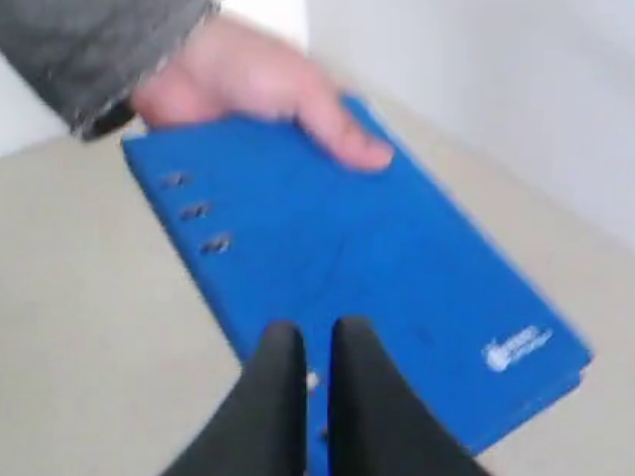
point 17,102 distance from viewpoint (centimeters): 88
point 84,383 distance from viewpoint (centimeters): 64
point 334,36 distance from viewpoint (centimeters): 101
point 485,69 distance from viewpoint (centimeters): 77
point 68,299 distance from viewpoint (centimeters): 73
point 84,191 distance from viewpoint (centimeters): 88
